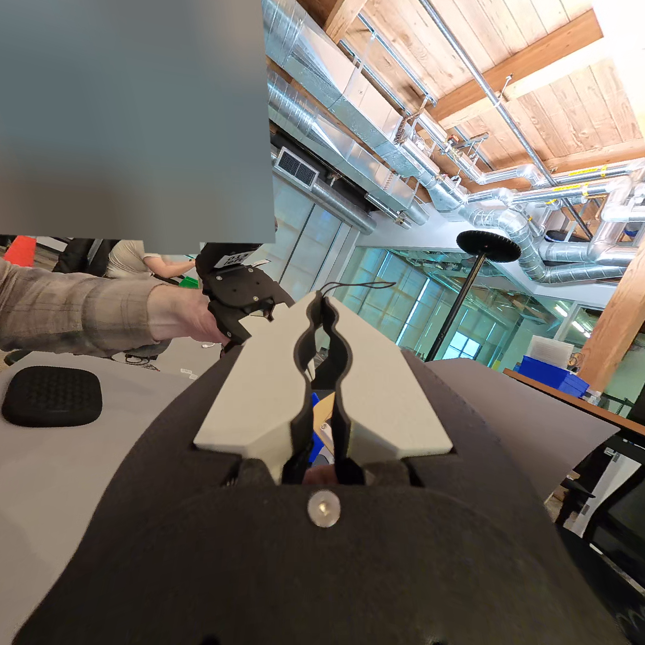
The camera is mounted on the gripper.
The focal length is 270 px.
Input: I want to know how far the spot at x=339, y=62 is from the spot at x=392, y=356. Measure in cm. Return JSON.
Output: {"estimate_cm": 319.3}
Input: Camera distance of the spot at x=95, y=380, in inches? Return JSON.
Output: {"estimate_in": 22.8}
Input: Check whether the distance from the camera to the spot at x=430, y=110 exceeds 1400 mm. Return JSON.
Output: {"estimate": true}
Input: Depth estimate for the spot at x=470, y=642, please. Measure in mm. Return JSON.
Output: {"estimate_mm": 36}
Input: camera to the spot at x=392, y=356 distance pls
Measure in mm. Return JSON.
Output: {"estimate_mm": 92}
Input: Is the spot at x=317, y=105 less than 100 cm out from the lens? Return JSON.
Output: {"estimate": false}
